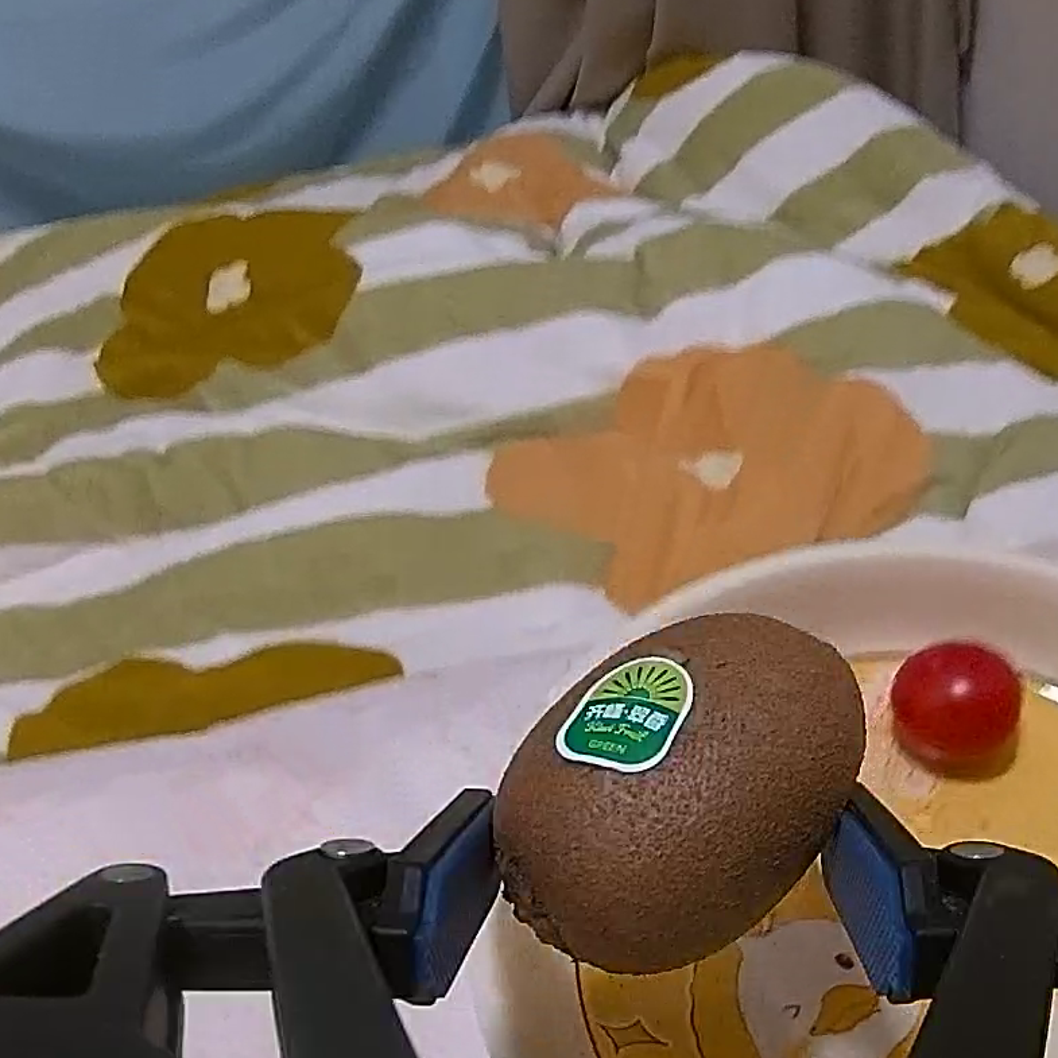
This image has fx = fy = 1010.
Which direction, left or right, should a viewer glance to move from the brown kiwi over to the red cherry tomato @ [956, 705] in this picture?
Right.
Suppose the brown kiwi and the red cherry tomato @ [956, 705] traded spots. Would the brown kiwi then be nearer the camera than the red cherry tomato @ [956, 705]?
No.
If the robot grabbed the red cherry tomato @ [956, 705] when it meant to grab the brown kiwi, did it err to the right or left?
Right.
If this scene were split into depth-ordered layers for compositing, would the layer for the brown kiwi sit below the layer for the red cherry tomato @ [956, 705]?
No.
